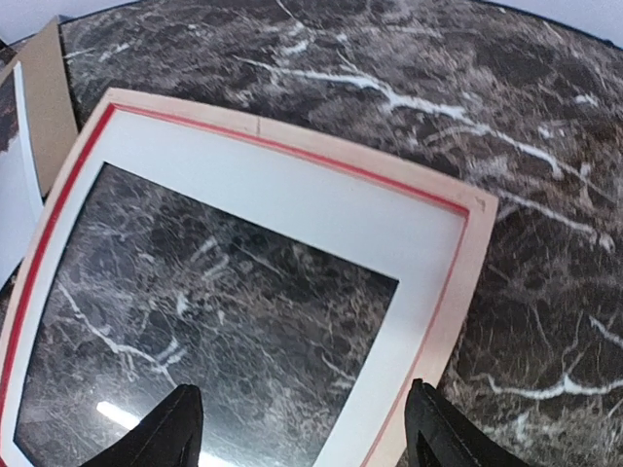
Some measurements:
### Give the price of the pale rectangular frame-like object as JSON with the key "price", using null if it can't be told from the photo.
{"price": null}

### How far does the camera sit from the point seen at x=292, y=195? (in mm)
approx. 214 millimeters

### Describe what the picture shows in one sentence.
Two black gripper fingers are at the bottom edge of a view of a dark, white-veined marble-look surface, where a pale rectangular border with a red line lies near a brown and white item at the left.

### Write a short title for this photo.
Gripper over a marbled surface

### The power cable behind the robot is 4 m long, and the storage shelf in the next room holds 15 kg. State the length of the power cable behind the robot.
The power cable is 4 m long.

